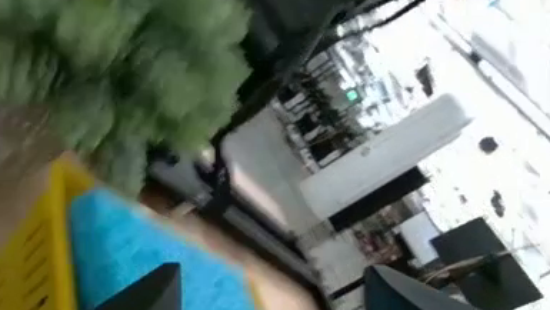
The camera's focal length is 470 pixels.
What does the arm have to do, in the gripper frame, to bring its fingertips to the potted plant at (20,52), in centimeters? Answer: left by 6.9 cm, up by 5.0 cm and forward by 3.8 cm
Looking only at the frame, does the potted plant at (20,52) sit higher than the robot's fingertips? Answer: yes
